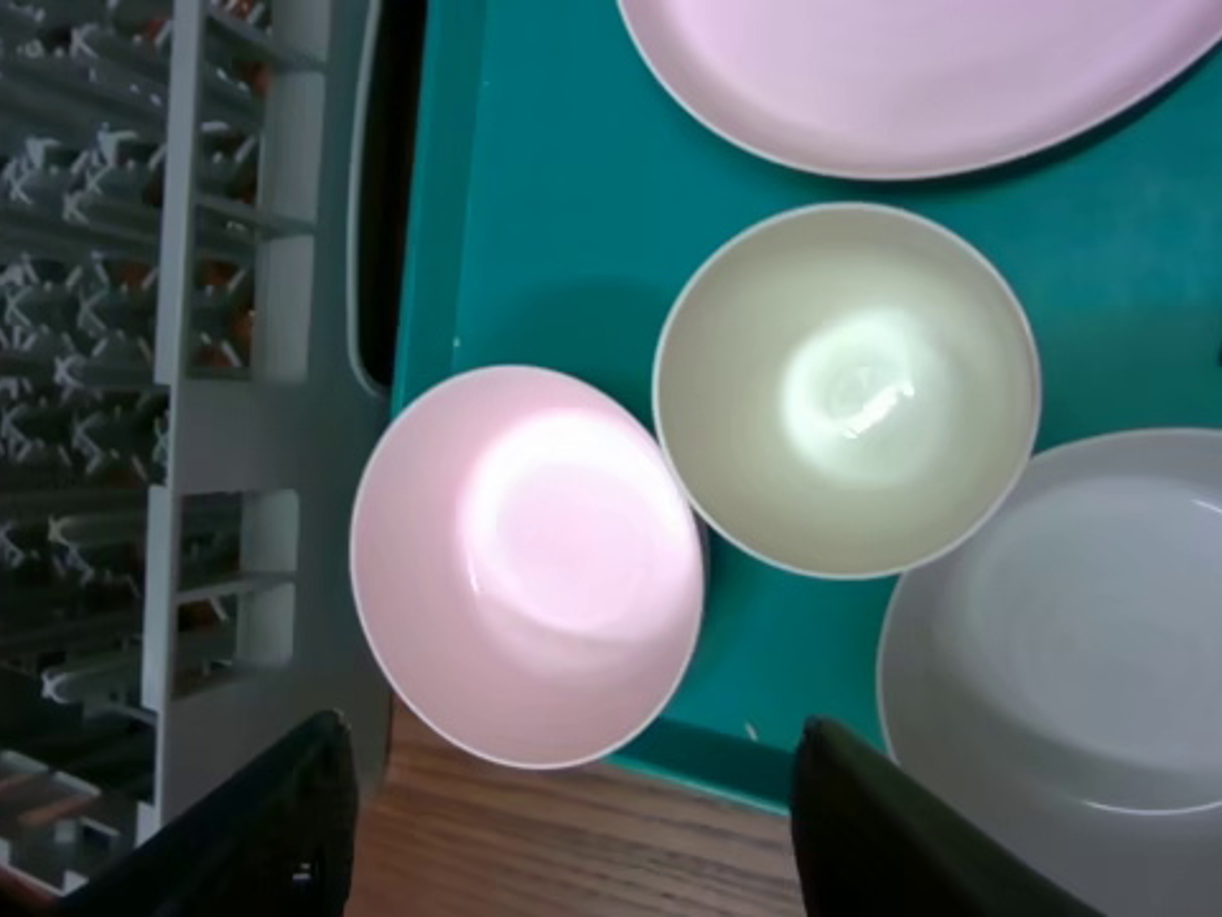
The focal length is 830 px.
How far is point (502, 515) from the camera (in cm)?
29.9
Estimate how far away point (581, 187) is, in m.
0.285
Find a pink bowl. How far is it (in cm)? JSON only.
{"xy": [523, 526], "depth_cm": 29.6}
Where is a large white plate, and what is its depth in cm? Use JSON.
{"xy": [851, 87], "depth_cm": 24.3}
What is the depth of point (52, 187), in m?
0.382
